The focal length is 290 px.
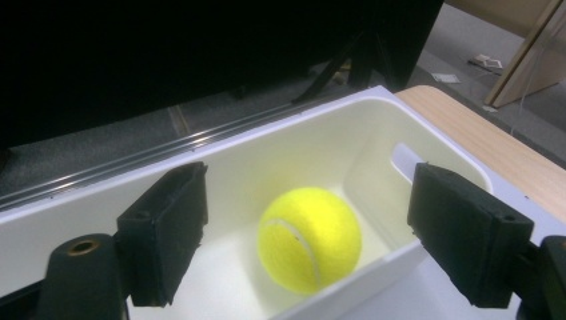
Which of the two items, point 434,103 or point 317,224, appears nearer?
point 317,224

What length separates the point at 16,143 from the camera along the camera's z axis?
944 millimetres

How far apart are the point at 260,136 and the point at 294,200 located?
4.5 centimetres

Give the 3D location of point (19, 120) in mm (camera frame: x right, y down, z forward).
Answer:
(-820, -122, 898)

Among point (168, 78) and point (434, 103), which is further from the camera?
point (168, 78)

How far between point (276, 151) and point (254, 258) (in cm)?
8.6

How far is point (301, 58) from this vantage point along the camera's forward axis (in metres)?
1.259

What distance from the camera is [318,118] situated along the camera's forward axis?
0.616 ft

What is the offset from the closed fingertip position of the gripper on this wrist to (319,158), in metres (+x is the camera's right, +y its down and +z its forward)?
(0.019, -0.008, 0.102)

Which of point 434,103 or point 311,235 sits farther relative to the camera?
point 434,103

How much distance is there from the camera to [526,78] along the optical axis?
137.4 cm

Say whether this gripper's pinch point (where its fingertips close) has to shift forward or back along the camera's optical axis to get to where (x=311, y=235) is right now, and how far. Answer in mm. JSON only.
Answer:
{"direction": "forward", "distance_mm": 54}

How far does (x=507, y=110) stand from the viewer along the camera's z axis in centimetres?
146.0

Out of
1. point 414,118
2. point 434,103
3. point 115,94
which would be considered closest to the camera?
point 414,118

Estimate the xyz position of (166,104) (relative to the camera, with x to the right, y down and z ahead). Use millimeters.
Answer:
(-445, -211, 1110)

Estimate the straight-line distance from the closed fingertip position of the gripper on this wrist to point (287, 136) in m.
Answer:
0.075

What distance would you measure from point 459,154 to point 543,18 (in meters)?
1.500

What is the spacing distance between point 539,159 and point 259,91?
1.226 metres

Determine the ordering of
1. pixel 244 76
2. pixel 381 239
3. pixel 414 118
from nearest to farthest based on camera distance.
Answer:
pixel 414 118 → pixel 381 239 → pixel 244 76

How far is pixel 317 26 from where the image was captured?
1163mm

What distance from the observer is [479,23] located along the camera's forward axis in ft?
6.982

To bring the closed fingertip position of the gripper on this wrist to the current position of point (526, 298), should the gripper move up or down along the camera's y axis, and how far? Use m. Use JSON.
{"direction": "down", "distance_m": 0.023}

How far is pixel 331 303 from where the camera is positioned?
0.135m

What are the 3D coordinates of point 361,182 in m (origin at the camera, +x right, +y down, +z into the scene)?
(0.066, 0.019, 0.243)

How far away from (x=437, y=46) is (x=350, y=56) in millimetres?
918

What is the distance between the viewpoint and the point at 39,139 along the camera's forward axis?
0.968 meters

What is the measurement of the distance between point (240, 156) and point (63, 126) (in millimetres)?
1077
